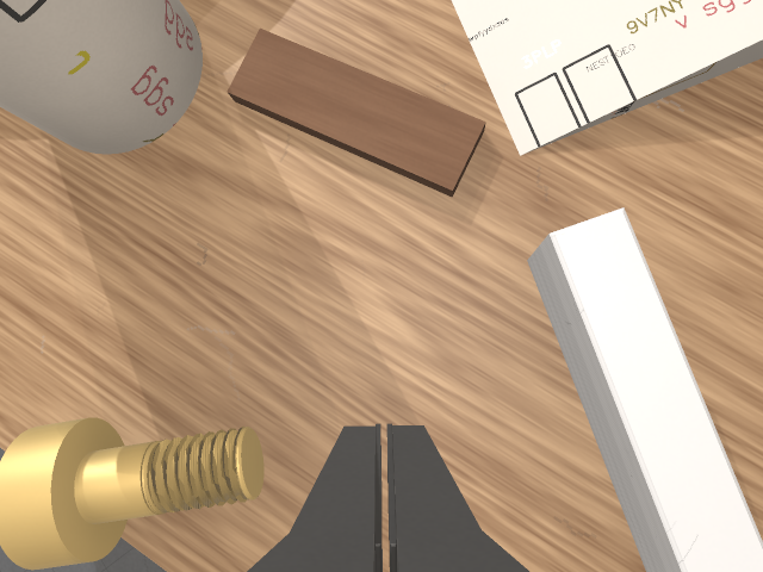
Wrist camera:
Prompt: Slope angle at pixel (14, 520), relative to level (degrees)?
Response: 8 deg

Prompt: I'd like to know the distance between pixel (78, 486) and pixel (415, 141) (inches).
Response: 4.2in

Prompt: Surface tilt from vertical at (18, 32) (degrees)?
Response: 1 deg

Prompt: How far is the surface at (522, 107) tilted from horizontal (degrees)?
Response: 14 deg

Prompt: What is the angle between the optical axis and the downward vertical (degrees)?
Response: 9 deg

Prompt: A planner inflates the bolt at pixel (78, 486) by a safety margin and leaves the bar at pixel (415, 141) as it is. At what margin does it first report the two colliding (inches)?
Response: 2.7in

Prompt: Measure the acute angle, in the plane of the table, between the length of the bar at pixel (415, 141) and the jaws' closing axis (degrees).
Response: 27 deg

